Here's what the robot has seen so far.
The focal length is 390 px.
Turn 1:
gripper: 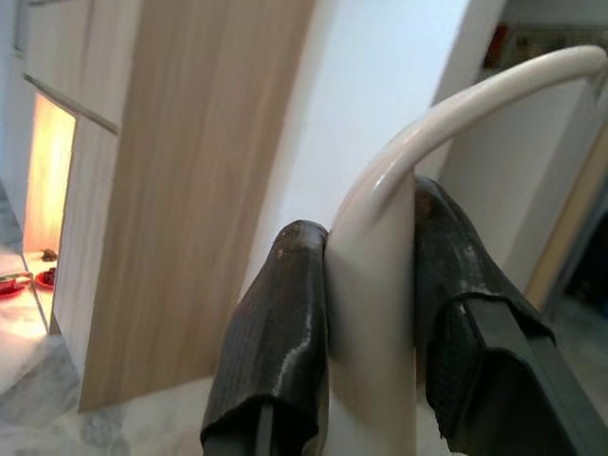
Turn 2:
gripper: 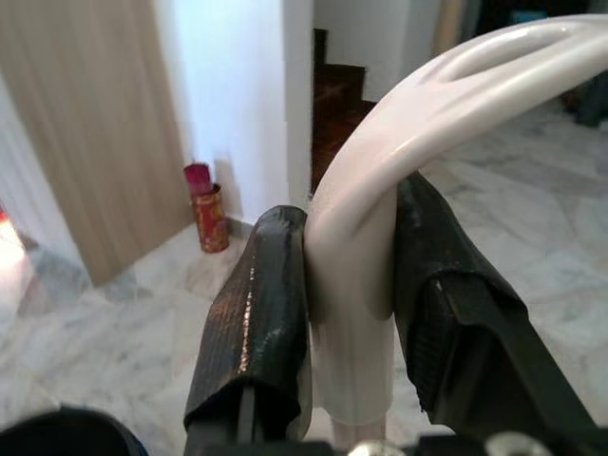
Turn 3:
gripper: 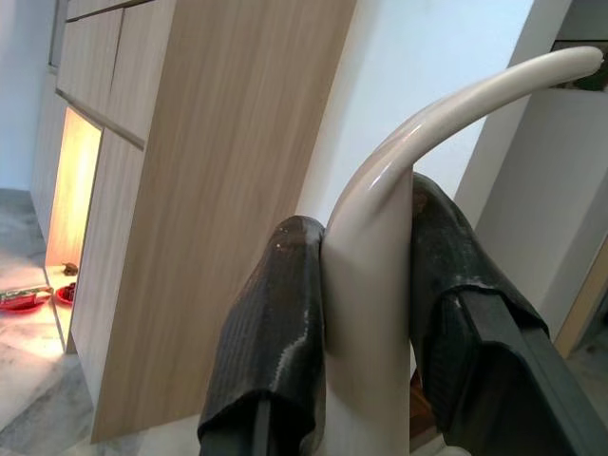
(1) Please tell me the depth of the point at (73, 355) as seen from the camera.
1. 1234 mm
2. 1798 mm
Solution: 1.
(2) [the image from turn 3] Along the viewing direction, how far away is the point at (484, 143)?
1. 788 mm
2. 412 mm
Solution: 1.
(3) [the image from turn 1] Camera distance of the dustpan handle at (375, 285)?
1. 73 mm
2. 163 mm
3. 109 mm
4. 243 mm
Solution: 1.
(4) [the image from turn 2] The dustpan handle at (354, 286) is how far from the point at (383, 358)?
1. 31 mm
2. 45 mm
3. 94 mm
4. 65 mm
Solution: 1.
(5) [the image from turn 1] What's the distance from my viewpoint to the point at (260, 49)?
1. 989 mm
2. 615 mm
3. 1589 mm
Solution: 1.
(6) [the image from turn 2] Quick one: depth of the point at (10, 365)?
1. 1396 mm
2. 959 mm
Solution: 2.
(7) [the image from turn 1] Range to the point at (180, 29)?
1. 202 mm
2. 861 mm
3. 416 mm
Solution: 2.
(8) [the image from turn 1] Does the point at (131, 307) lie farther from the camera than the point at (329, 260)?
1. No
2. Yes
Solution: 2.
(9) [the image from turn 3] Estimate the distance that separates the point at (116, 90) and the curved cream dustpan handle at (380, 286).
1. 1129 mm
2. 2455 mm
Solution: 1.
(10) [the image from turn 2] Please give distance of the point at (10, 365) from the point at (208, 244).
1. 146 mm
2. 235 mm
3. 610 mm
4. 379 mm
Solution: 3.
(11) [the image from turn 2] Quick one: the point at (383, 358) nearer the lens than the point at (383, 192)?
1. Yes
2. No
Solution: 2.
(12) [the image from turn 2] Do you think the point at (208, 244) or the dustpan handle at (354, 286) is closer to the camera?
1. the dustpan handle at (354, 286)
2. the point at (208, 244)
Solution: 1.
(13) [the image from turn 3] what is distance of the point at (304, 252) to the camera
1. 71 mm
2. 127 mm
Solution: 1.
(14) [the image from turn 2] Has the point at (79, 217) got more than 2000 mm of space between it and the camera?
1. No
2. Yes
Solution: 1.
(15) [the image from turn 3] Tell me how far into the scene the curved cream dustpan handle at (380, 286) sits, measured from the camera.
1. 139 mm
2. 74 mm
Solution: 2.
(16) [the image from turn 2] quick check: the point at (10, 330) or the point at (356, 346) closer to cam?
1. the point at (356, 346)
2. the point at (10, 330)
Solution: 1.
